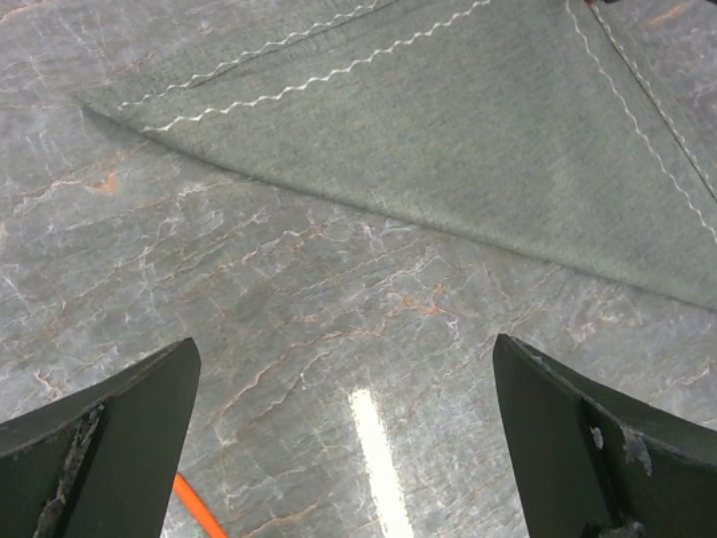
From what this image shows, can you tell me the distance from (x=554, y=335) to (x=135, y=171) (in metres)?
0.358

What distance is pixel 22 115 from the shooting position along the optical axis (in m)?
0.357

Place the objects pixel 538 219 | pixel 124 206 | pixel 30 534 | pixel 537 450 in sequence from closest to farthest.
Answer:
1. pixel 30 534
2. pixel 537 450
3. pixel 124 206
4. pixel 538 219

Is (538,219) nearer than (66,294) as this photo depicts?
No

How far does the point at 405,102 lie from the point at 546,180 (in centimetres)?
14.7

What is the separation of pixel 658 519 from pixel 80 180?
15.11 inches

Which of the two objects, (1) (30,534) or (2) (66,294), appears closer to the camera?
(1) (30,534)

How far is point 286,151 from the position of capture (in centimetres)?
40.8

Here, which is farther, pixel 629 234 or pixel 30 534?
pixel 629 234

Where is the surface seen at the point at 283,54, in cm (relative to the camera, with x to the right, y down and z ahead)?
(-6.0, -17.3, 42.5)

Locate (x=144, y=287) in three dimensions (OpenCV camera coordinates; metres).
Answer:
(-0.147, 0.013, 0.358)

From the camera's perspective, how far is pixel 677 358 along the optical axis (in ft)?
1.577

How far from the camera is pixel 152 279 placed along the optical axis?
360 mm

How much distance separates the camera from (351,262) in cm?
40.6

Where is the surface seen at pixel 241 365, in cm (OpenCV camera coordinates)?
(-8.3, 6.8, 36.6)

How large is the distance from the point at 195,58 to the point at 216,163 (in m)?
0.086

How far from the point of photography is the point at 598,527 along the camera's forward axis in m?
0.086

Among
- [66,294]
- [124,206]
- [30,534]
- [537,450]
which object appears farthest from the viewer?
[124,206]

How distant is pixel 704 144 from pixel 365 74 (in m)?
0.369

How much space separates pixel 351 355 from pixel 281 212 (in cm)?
12.0

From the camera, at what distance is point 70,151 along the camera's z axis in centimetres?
36.1

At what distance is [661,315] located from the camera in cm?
48.5

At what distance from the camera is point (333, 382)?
382 mm
